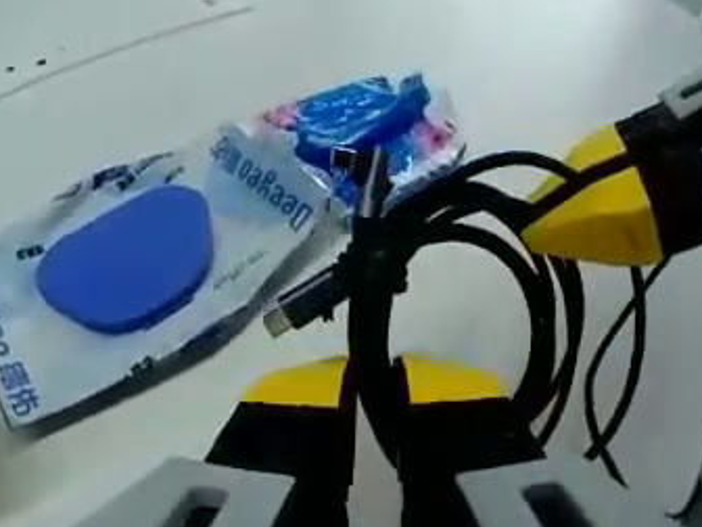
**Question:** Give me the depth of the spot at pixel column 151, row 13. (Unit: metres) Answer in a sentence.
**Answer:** The estimated depth of the spot at pixel column 151, row 13 from the camera is 0.371 m.

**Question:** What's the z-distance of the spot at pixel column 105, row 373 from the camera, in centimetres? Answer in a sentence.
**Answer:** In this image, the depth of the spot at pixel column 105, row 373 is roughly 18.2 cm.

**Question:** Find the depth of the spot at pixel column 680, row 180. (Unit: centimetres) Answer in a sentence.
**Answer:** The spot at pixel column 680, row 180 sits 10.0 cm from the camera.

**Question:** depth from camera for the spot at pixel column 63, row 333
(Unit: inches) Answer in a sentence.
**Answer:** In this image, the depth of the spot at pixel column 63, row 333 is roughly 7.5 in.

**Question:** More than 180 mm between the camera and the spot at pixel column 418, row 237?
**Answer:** No.

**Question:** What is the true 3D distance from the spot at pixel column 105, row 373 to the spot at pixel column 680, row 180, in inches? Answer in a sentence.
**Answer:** The straight-line distance between the spot at pixel column 105, row 373 and the spot at pixel column 680, row 180 is 9.4 in.

